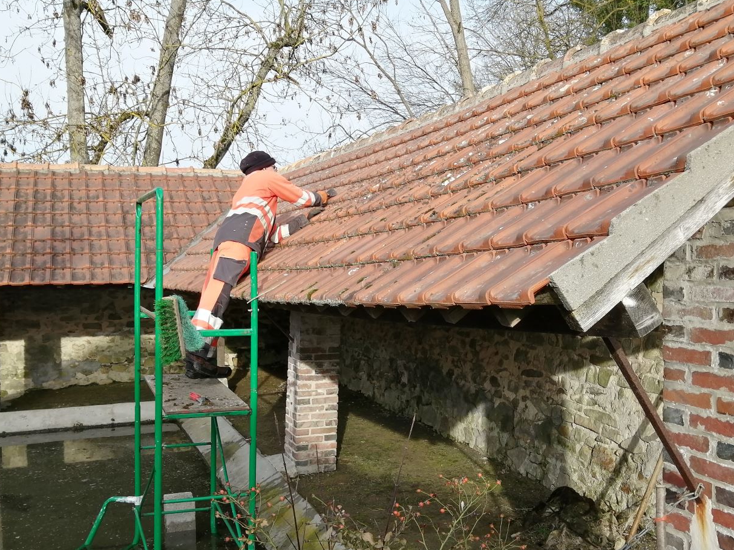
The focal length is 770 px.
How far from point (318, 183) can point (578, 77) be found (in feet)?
13.6

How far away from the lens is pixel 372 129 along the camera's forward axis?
64.4 feet

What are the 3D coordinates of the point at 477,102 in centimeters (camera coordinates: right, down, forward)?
(104, -163, 726)

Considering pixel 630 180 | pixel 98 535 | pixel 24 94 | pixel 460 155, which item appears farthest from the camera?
pixel 24 94

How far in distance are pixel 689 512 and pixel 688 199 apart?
3.95 feet

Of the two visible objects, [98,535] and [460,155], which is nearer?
[460,155]

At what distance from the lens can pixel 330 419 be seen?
7.35 meters

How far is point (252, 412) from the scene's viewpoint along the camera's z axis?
5.65 m

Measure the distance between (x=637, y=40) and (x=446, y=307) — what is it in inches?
125

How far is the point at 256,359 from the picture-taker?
219 inches

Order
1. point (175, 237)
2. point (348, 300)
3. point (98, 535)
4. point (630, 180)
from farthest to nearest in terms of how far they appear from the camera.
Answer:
point (175, 237) → point (98, 535) → point (348, 300) → point (630, 180)

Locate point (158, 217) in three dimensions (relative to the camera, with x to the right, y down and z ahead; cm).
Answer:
(-148, -41, 556)

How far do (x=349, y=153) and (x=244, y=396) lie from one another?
13.7 feet

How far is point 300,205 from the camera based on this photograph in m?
7.15

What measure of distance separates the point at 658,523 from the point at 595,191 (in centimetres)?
138

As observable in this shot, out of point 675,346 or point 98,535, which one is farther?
point 98,535

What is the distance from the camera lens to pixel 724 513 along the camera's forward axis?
2.78 metres

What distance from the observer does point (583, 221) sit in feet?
9.65

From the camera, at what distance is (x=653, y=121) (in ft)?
11.7

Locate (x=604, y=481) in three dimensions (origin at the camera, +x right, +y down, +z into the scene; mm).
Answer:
(1818, 1579, 5851)

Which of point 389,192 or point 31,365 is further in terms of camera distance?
point 31,365

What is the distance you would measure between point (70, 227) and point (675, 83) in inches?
424

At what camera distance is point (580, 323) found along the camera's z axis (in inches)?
100
